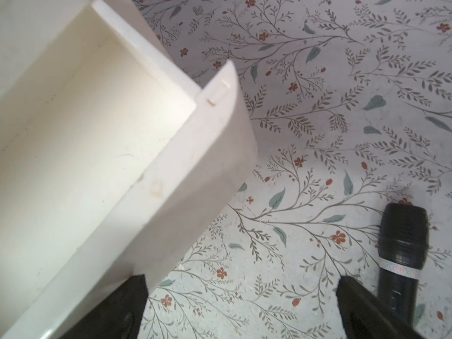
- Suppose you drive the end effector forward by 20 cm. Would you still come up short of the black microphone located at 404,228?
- nope
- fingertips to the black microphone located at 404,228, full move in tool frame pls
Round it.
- 17 cm right / 6 cm down / 11 cm forward
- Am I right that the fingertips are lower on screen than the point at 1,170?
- yep
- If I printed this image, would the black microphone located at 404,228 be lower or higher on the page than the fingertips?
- higher
